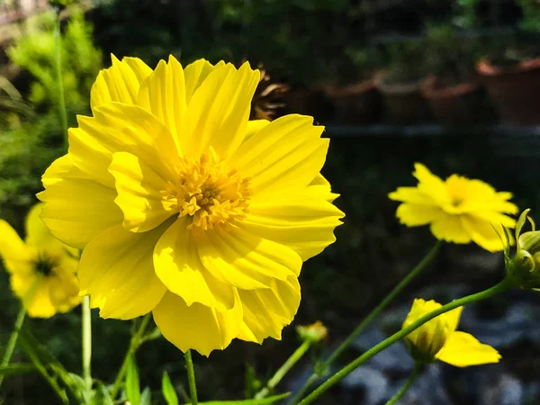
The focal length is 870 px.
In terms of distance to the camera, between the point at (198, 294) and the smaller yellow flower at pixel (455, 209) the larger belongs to the smaller yellow flower at pixel (455, 209).
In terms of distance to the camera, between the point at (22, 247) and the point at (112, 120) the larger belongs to the point at (22, 247).
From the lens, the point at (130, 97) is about 20 cm away.
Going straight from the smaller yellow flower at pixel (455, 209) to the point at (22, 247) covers 14 cm.
